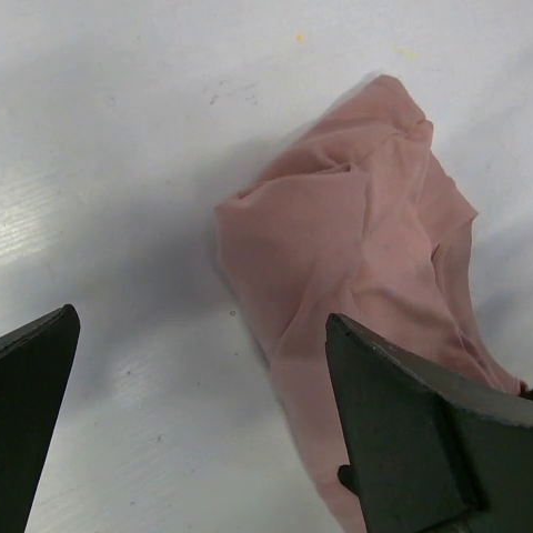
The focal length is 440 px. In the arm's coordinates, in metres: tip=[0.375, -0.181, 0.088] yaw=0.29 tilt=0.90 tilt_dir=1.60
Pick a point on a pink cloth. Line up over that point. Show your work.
Pink cloth: pixel (353, 227)
Where the gripper would land: (160, 300)
Offset right in the picture ≈ 0.086 m
Offset up in the picture ≈ 0.038 m
Picture right, in the arm's axes = (cos(yaw), sin(yaw)) = (cos(0.29), sin(0.29)) = (0.958, 0.286)
Picture up, in the arm's axes = (-sin(yaw), cos(yaw)) = (-0.286, 0.958)
Move = offset right × picture right + offset up × picture up = 0.086 × (0.958, 0.286) + 0.038 × (-0.286, 0.958) = (0.072, 0.061) m
Goal = tip + move = (0.375, -0.181) + (0.072, 0.061) = (0.447, -0.120) m
Distance to move = √(0.072² + 0.061²) = 0.094 m
Lined up before moving (within 0.02 m)? 0.094 ≥ 0.02, so no
